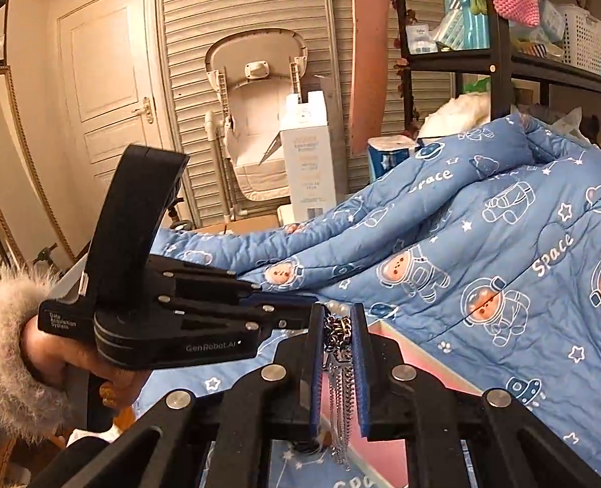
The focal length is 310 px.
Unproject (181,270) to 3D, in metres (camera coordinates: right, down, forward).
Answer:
(-0.085, 0.019, 0.209)

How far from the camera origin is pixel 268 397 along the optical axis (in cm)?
7.5

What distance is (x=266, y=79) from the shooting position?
1.342 metres

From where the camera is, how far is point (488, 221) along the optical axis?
353mm

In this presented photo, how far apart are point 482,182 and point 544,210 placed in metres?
0.144

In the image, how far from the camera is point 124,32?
157.1cm

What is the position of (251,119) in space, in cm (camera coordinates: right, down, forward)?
(-25.4, -60.8, 143.8)

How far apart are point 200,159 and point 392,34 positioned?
1.121 meters

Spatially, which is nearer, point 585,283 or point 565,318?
point 585,283

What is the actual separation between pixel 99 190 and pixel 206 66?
1.470m

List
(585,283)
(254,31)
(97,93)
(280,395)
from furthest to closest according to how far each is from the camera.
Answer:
(97,93), (254,31), (585,283), (280,395)

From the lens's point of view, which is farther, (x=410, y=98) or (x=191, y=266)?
(x=410, y=98)

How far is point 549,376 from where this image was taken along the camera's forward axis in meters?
0.284

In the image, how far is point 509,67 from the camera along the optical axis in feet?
1.574

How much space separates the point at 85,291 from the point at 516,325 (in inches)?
18.03

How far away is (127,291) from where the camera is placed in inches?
5.35

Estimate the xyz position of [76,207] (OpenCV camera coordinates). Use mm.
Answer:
(-1887, -273, 2081)

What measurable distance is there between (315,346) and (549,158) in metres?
0.766

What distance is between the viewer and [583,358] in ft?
0.865

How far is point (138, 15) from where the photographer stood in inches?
60.14

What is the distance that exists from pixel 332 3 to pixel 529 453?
1765 millimetres

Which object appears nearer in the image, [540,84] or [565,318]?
[565,318]

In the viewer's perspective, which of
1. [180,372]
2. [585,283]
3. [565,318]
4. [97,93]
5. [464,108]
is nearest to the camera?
[585,283]
